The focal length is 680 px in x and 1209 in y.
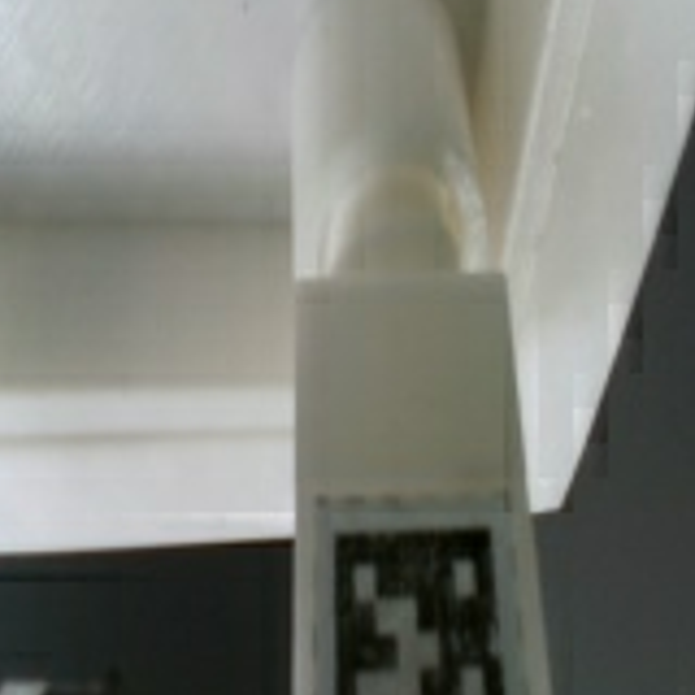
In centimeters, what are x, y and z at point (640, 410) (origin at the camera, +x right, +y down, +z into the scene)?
(8.2, 1.0, 19.0)

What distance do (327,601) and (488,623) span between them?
2.0cm

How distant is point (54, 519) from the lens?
14.1 cm

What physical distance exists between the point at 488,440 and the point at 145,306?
0.075m

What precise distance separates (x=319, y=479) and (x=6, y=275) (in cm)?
8.1

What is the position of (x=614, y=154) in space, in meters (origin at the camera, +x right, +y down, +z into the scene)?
(0.043, -0.018, 0.110)

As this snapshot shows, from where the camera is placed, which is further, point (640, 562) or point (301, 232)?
point (640, 562)

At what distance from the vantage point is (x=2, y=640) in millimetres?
219

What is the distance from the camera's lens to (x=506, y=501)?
91 mm

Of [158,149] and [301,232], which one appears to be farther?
[158,149]

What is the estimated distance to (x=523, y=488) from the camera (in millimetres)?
92

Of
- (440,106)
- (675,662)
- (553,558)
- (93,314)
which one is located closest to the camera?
(440,106)

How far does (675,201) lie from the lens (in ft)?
0.511

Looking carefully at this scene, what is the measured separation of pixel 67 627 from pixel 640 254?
7.11 inches

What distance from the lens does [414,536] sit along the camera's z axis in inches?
3.51

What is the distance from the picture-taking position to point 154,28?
12.5 cm

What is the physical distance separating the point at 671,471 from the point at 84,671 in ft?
0.627

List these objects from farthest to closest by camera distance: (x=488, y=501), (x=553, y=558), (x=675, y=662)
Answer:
(x=675, y=662) → (x=553, y=558) → (x=488, y=501)

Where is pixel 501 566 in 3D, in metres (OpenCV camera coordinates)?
(0.020, 0.016, 0.088)

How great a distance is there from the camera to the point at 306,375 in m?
0.096

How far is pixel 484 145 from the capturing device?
0.126 meters
